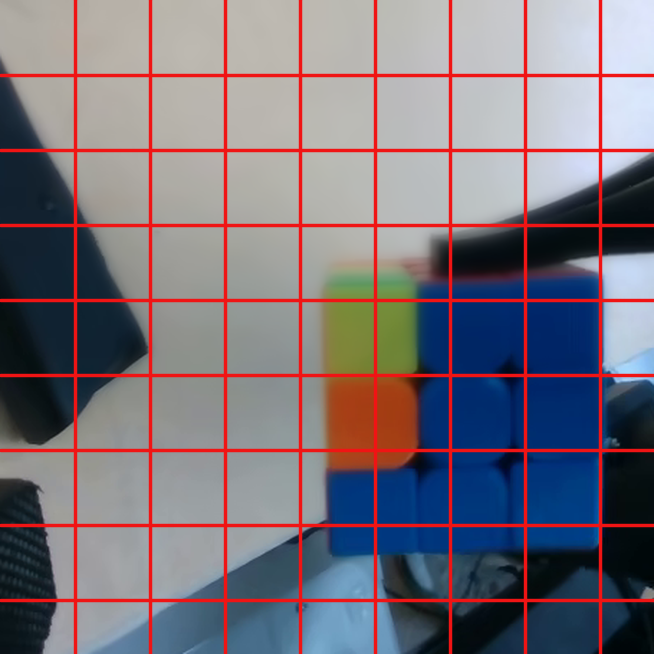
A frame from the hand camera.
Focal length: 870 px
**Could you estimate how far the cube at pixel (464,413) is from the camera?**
Approximately 6.1 in.

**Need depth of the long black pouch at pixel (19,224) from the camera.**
Approximately 14.3 in.

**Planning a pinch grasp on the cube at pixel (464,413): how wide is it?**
Approximately 1.9 in.

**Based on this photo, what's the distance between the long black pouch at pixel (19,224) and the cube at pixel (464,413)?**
Approximately 10.7 in.

